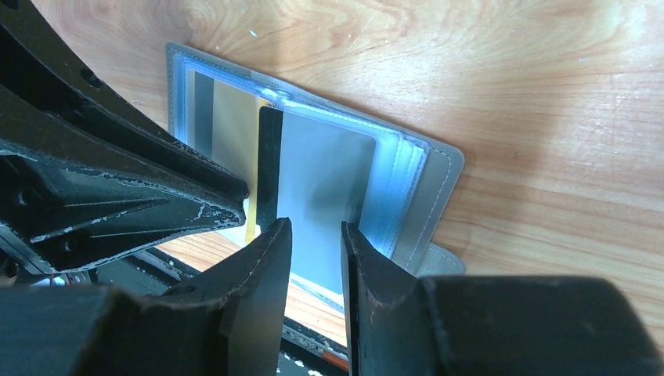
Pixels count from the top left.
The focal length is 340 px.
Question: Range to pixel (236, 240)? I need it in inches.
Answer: It's roughly 8.1 inches from the lens.

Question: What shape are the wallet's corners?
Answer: The wallet's corners are rounded.

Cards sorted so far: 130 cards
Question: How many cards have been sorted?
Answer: 130 cards have been sorted so far.

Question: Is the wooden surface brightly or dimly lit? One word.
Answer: Brightly

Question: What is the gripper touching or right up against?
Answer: An open wallet-like card holder

